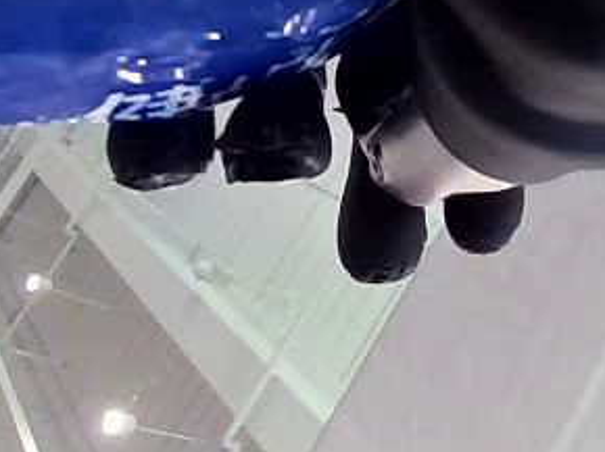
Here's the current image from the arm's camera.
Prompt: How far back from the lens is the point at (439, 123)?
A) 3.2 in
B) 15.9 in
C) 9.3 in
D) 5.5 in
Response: A)

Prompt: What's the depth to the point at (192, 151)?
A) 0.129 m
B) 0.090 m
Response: A)

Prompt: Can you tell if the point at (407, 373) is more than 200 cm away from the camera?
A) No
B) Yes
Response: A)

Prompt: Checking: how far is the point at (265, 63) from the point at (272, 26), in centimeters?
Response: 0.7 cm.

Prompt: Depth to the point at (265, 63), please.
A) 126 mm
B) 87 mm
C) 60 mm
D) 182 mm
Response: B)

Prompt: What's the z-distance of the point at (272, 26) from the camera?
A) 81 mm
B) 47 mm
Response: A)

